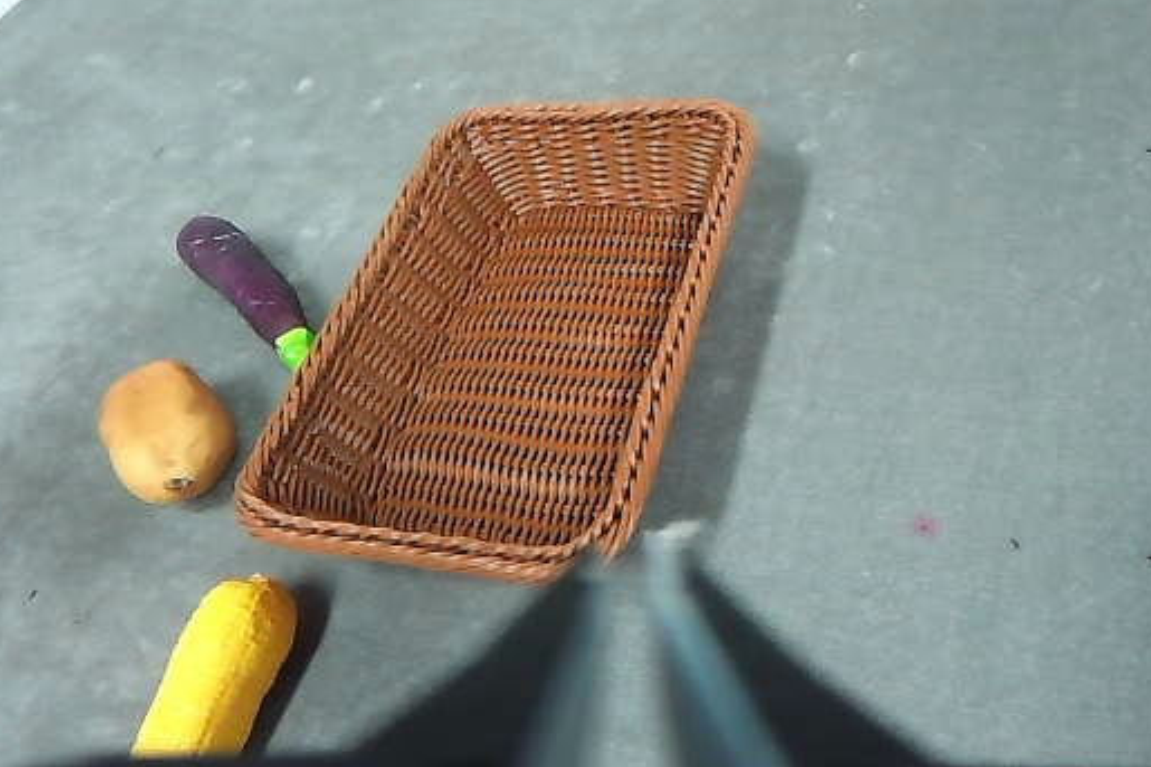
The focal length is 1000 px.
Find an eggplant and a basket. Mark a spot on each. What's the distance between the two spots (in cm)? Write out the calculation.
Eggplant: pixel (213, 247), depth ~ 60.6 cm
Basket: pixel (477, 410), depth ~ 51.7 cm
Offset in the image plane ~ 19.6 cm
Depth offset = 60.6 - 51.7 = 8.9 cm
Distance = sqrt(offset in the image plane**2 + depth offset**2) = sqrt(19.6**2 + 8.9**2) = 21.5 cm
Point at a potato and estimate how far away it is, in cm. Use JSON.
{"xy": [168, 432], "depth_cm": 50.1}
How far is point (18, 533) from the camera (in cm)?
55.1
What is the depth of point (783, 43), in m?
0.659
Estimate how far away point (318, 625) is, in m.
0.474
